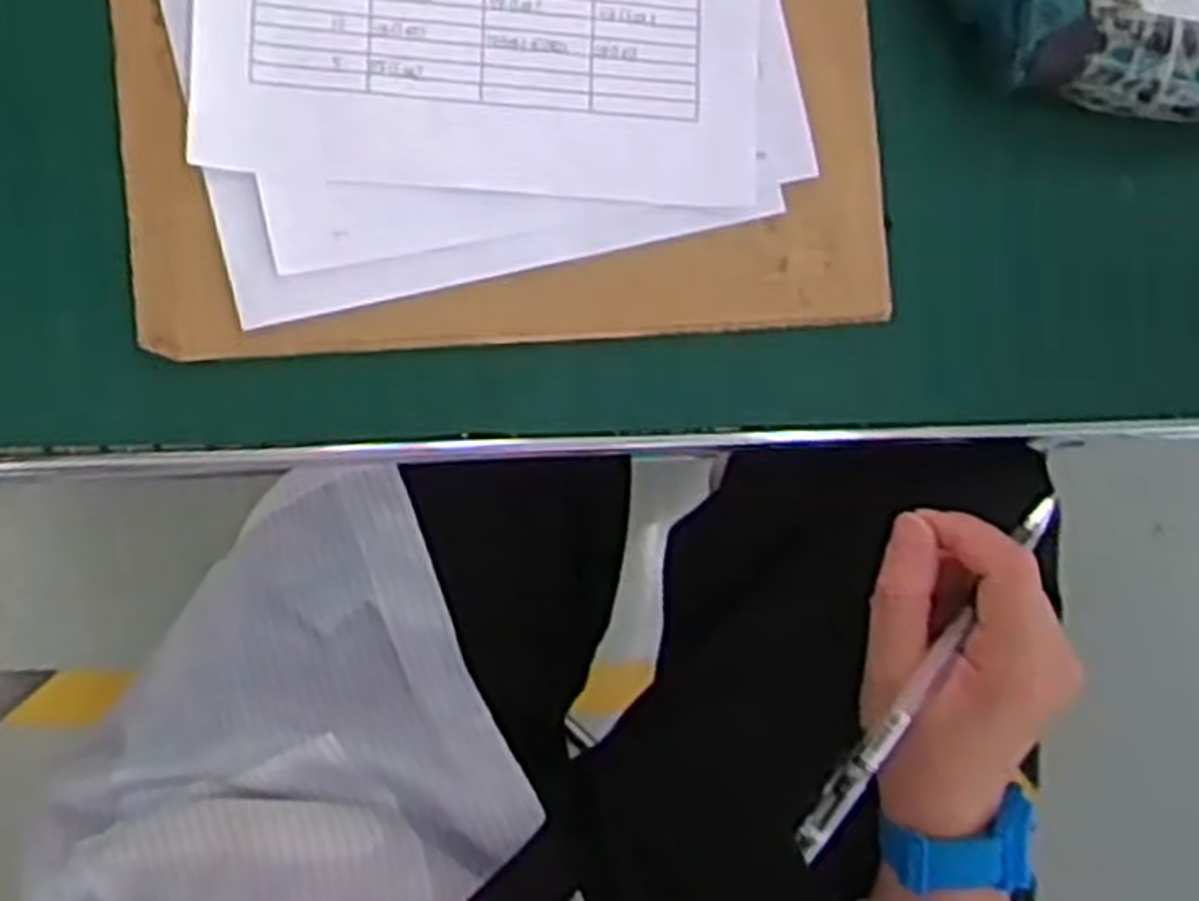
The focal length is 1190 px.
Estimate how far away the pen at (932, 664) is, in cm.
43.2
